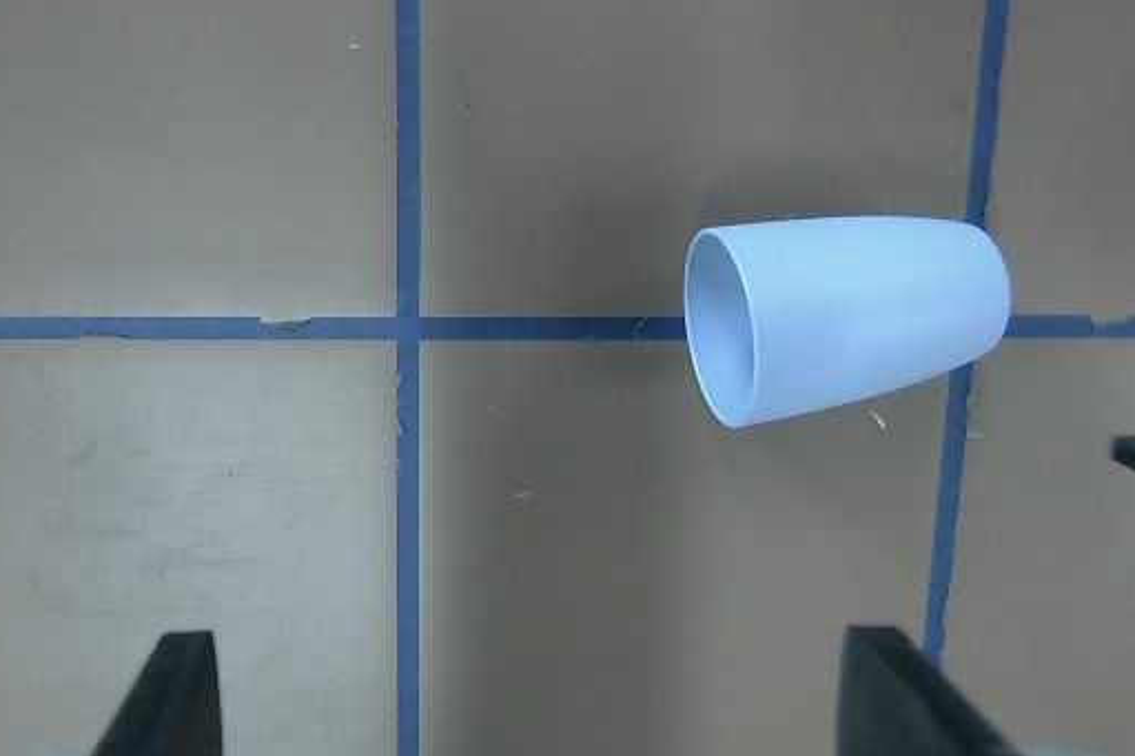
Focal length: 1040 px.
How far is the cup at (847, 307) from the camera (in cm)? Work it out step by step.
Physical size ~ 7.0 cm
Opposite edges: (839, 219), (857, 399)
Size in the image = sqrt((857 - 839)**2 + (399 - 219)**2) = 181 px
Depth = focal length * physical size / size in the image = 1040 * 7.0 / 181 = 40.2 cm
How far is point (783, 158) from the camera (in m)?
0.436
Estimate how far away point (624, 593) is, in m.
0.472
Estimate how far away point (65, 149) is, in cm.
43.5
